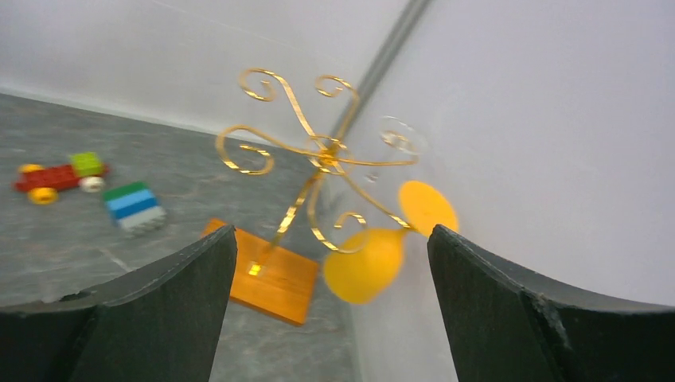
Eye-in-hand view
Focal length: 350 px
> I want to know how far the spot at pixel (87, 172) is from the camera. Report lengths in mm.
~538 mm
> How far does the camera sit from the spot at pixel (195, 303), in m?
~0.104 m
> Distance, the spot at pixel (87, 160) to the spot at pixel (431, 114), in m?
~0.555 m
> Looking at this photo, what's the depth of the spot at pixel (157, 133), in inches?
~27.1 in
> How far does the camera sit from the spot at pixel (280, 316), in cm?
~55.8 cm
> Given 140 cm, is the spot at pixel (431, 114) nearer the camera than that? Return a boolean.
true
